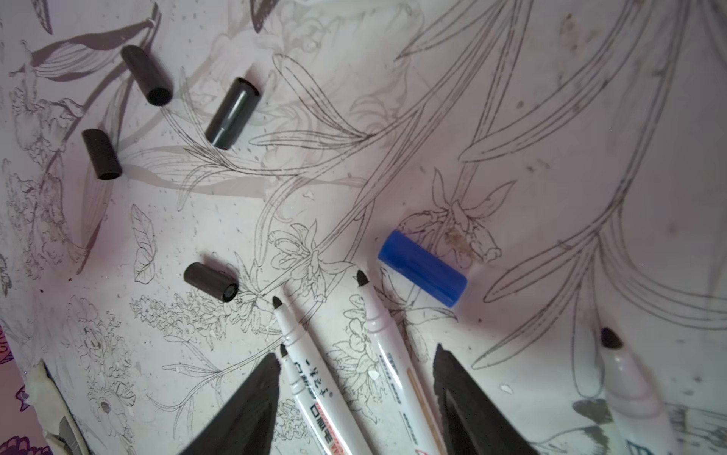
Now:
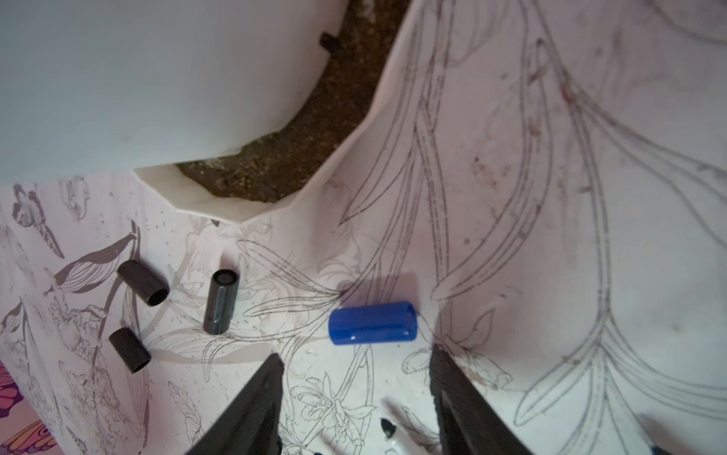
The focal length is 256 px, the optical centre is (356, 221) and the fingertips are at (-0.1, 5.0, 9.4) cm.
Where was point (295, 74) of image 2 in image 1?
out of view
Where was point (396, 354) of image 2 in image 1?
[398, 212]
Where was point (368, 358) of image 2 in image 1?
[367, 212]
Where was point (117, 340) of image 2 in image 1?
[91, 138]
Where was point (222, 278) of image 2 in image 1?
[245, 87]
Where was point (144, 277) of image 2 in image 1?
[149, 71]
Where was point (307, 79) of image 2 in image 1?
out of view
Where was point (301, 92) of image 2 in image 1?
out of view
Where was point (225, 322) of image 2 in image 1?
[229, 139]
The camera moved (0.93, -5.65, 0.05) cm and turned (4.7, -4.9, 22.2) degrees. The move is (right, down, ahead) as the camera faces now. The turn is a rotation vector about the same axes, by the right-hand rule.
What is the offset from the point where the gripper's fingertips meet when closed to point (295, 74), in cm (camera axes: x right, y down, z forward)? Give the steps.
Match in image 1: out of view, so can't triangulate
Estimated depth ≈ 7.7 cm
Right of the camera ≈ -1.8 cm
Down from the camera ≈ -4.1 cm
From the fingertips = (right, down, depth) - fingertips = (-1.8, -4.1, 7.7) - (-0.1, 5.0, 9.4) = (-1.7, -9.1, -1.7) cm
Is that point where the fingertips would close? no
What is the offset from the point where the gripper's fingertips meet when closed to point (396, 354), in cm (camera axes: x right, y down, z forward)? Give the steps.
Match in image 1: (398, 212)
Lens distortion: small
Corrected for the turn = (398, 212) rotated by (-4.7, 4.9, -22.2) degrees = (418, 213)
Shift in y = 213 - 354 = -141 px
Pixels from centre = 213 - 221 = -8 px
Depth = (focal length · move down - pixels from centre · move ahead) / shift = (256 · (-5.65) - (-8) · 0.05) / (-141) = (-1446.4 - (-0.4)) / (-141) = -1446 / (-141) = 10.3 cm
Right of the camera ≈ 1.6 cm
Down from the camera ≈ 5.0 cm
From the fingertips = (right, down, depth) - fingertips = (1.6, 5.0, 10.3) - (-0.1, 5.0, 9.4) = (1.7, 0.0, 0.9) cm
Is that point where the fingertips would close? maybe
